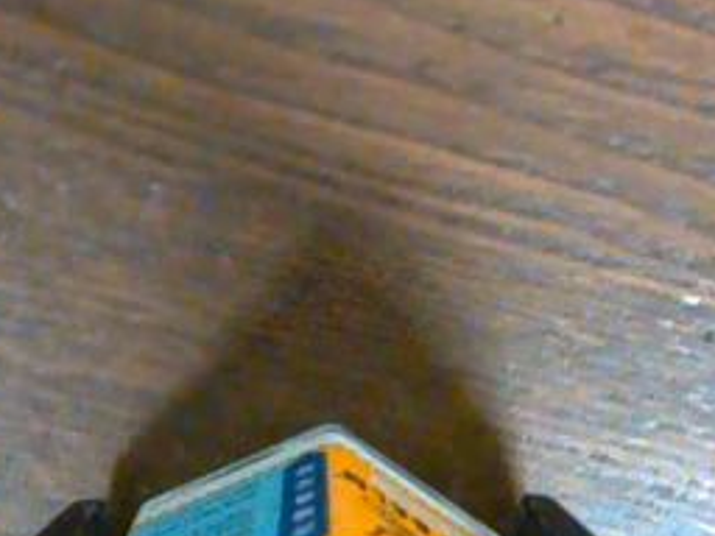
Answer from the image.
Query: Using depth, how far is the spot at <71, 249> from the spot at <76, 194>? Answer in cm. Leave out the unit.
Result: 0.6
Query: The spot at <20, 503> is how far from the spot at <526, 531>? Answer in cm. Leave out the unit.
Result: 5.6
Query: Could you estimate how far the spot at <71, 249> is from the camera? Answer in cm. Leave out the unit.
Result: 9.8
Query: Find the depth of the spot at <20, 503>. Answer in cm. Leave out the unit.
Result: 10.2
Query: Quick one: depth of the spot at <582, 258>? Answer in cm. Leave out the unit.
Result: 10.1
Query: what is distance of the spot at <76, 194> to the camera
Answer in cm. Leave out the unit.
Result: 9.8
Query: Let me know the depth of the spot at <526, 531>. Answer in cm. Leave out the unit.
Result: 9.1
